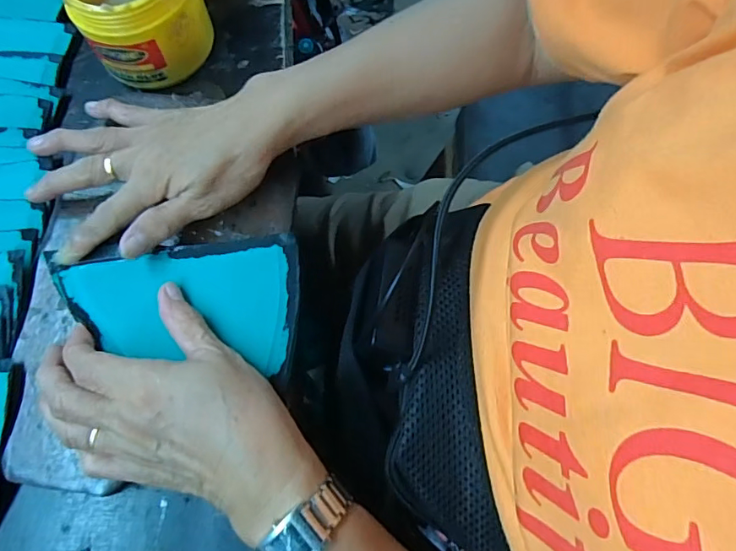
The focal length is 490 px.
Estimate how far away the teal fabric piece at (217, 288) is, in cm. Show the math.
Edge pixels: (57, 291), (299, 278)
Physical size ≈ 15.2 cm
Size in pixels = √((299 - 57)² + (291 - 278)²) = 242 px
Depth = focal length · physical size / size in pixels = 490 · 15.2 / 242 = 30.8 cm
